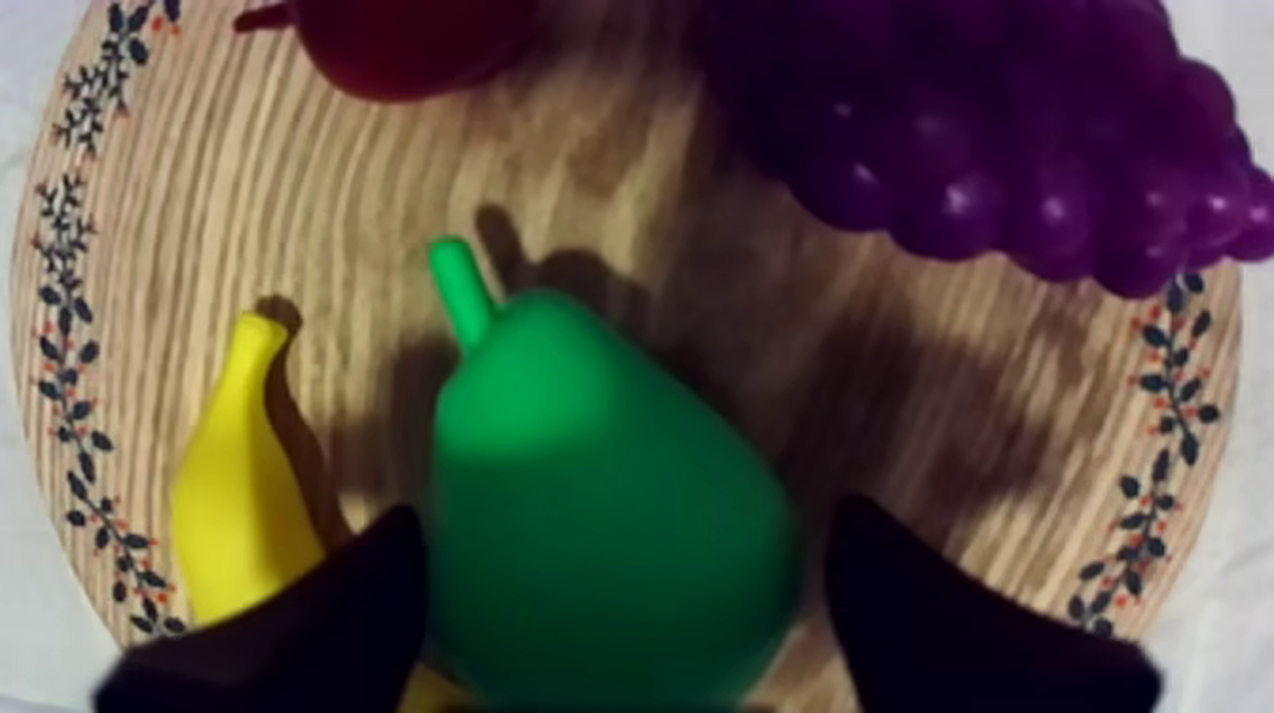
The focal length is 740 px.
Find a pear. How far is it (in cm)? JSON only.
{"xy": [598, 514], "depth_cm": 10.2}
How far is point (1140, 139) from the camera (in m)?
0.089
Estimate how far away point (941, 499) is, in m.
0.150
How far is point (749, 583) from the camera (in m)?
0.107
